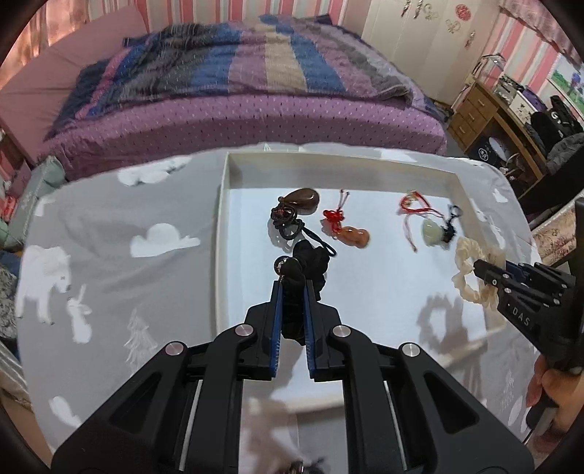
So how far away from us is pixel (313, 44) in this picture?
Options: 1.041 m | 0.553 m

1.041 m

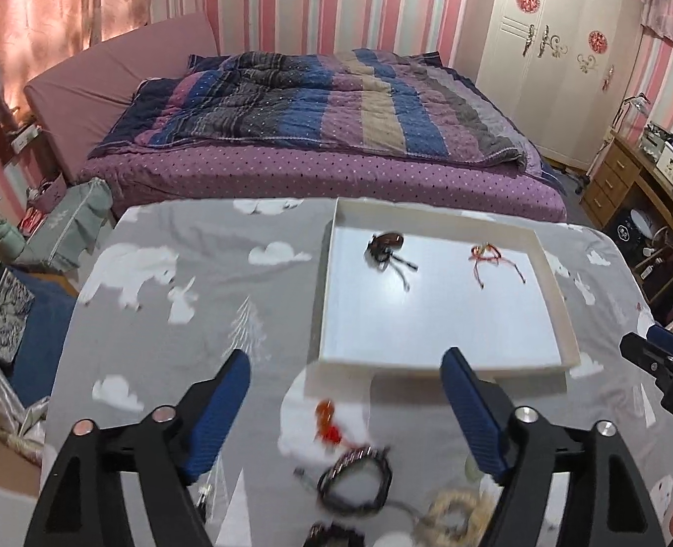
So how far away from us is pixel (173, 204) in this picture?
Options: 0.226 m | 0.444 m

0.444 m

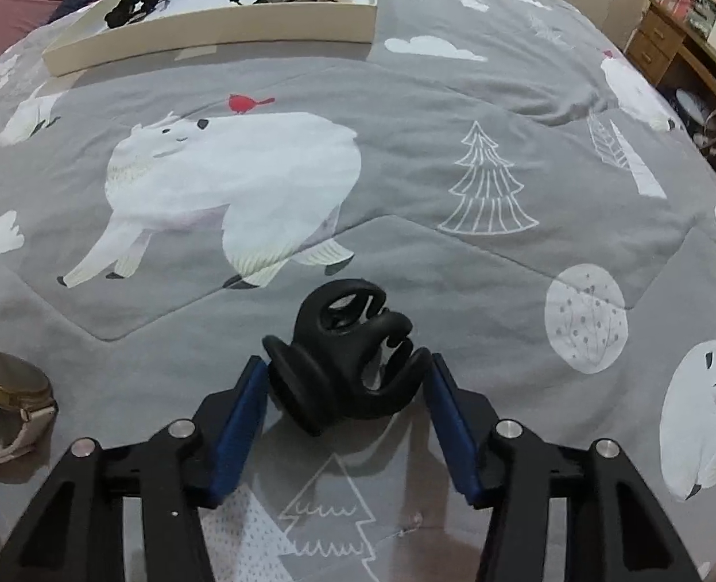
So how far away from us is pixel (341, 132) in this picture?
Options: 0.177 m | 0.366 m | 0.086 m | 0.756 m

0.177 m

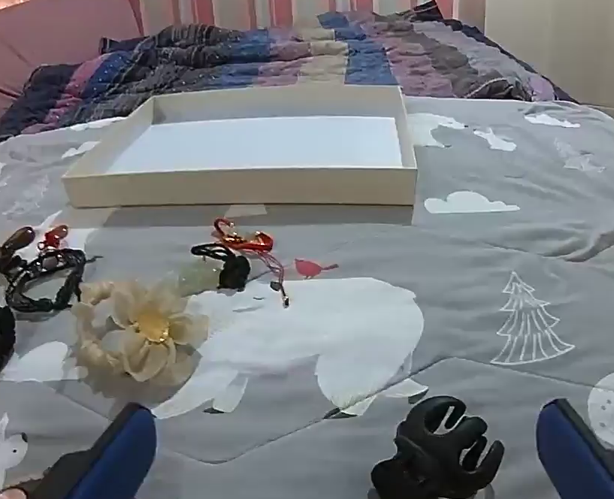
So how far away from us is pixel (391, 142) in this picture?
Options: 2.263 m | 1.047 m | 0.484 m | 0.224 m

0.484 m

